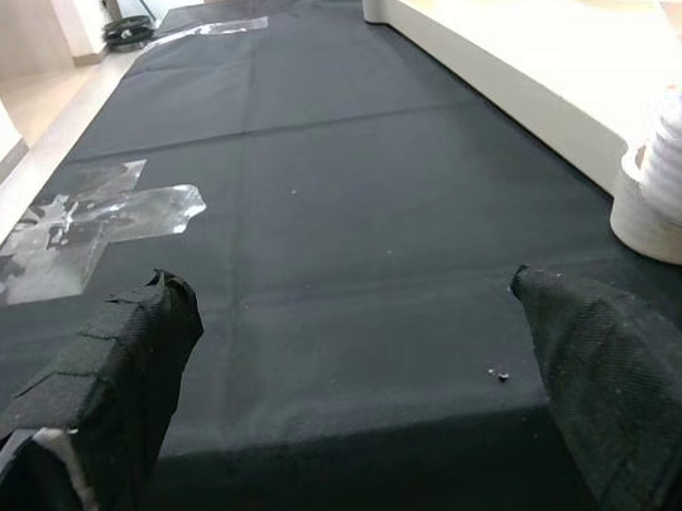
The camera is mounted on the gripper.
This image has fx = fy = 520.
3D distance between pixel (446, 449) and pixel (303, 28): 0.596 meters
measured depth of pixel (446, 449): 0.193 meters
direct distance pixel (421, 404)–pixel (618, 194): 0.145 meters
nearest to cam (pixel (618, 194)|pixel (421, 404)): pixel (421, 404)
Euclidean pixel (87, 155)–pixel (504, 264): 0.340 meters
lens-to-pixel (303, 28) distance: 0.654 meters
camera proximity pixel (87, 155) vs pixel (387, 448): pixel (387, 448)
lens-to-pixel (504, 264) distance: 0.252 meters
